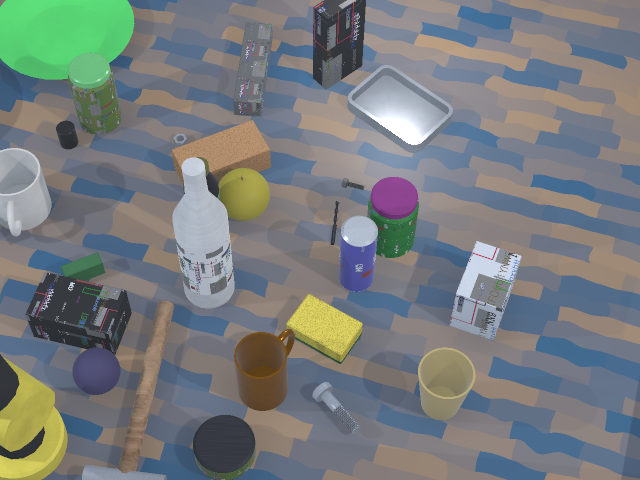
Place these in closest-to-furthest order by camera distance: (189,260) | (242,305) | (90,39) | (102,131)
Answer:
(189,260) → (242,305) → (102,131) → (90,39)

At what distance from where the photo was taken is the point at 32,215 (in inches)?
70.05

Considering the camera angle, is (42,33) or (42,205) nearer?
(42,205)

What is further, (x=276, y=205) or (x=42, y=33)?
(x=42, y=33)

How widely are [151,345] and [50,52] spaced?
621 millimetres

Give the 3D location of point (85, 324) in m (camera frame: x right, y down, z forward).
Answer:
(-0.331, 0.119, 1.633)

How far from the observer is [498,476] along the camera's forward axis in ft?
5.21

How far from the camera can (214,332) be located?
1705 mm

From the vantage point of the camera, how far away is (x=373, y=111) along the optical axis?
76.14 inches

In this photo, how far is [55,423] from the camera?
5.201 feet

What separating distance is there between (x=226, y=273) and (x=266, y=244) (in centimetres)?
13.4

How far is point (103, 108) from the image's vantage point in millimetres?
1849

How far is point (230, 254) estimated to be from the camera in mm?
1661

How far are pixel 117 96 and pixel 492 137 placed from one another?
2.023 ft

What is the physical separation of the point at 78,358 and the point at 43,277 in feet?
0.46

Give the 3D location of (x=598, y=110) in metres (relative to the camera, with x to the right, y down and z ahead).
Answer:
(0.467, -0.217, 1.944)

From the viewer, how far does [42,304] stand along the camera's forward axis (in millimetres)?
1651

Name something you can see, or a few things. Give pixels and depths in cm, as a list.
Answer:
- tray [400, 108]: 193.8 cm
